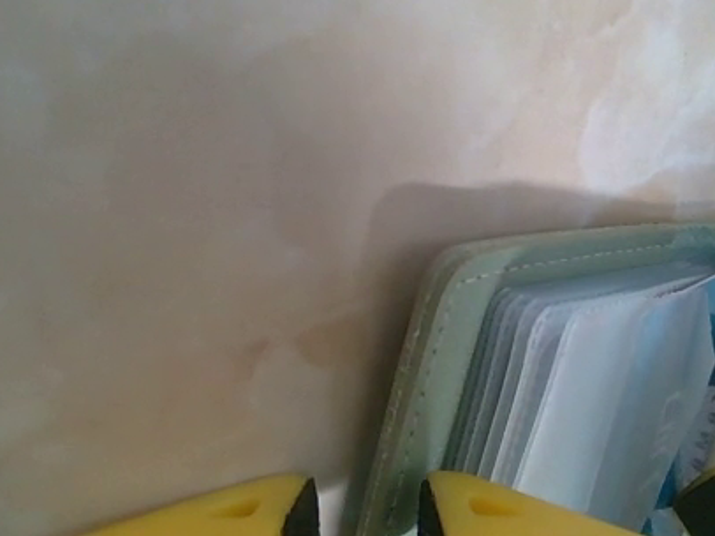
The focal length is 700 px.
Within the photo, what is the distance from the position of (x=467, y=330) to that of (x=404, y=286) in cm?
1.1

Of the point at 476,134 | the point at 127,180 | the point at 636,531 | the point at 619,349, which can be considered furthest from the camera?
the point at 636,531

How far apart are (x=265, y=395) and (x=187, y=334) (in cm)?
1.4

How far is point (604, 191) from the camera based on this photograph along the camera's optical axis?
10.7cm

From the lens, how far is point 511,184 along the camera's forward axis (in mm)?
93

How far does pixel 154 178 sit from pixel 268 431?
35mm

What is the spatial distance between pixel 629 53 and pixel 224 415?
0.074 metres

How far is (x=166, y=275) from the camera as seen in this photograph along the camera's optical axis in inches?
2.71

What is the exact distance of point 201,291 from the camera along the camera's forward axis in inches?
2.83

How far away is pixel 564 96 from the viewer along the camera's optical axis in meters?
0.093

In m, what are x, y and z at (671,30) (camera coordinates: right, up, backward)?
(0.047, 0.035, -0.102)

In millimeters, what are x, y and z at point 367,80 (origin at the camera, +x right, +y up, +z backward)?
(1, 20, -74)

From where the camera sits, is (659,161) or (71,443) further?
(659,161)

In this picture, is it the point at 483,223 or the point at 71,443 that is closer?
the point at 71,443

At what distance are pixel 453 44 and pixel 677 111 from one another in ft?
0.167

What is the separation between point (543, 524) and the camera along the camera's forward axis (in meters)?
0.074

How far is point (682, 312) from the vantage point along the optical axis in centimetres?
12.0

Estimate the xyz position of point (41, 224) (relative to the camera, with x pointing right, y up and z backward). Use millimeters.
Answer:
(-28, 4, -60)

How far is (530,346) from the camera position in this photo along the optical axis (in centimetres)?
9.4

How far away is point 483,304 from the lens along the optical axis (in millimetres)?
93

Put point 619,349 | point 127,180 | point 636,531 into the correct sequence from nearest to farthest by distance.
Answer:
point 127,180, point 619,349, point 636,531

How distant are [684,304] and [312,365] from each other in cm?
7.1
